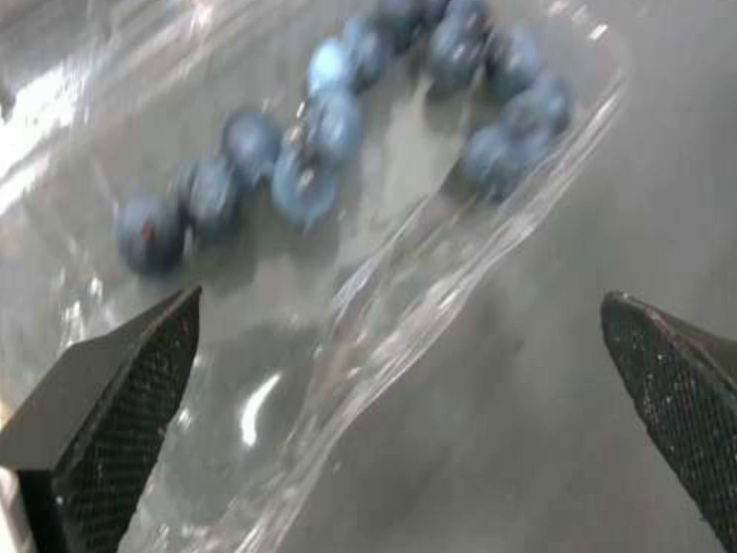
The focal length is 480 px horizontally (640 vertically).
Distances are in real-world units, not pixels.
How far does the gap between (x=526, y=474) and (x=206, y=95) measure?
0.450ft

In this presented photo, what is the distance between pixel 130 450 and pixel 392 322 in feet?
0.278

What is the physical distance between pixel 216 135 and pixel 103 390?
9.1 centimetres

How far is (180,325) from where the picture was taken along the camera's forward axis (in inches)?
4.19

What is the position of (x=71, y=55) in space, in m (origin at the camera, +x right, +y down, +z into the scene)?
(-0.096, -0.053, 0.153)

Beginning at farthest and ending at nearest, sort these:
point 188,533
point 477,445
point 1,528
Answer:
point 477,445, point 188,533, point 1,528

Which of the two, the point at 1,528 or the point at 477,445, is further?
the point at 477,445

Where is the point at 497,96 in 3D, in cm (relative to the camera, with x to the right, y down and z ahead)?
(5.0, -5.2, 18.8)

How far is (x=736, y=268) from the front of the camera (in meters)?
0.192

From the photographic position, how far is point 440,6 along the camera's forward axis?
0.606ft

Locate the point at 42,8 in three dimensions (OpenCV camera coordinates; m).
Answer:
(-0.107, -0.066, 0.155)

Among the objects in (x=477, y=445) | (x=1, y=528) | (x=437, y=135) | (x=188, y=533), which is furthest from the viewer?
(x=437, y=135)

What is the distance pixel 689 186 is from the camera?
199 mm

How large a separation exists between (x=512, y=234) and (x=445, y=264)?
0.029 meters

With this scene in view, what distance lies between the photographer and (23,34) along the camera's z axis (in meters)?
0.151

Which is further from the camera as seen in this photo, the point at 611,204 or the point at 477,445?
the point at 611,204

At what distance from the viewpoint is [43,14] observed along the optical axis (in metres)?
0.154

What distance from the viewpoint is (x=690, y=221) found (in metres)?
0.194

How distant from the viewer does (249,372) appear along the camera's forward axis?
0.138m

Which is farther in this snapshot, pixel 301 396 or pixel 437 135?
pixel 437 135

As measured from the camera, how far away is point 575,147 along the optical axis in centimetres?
19.1

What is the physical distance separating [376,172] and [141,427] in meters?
0.102

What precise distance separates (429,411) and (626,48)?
15.9 centimetres
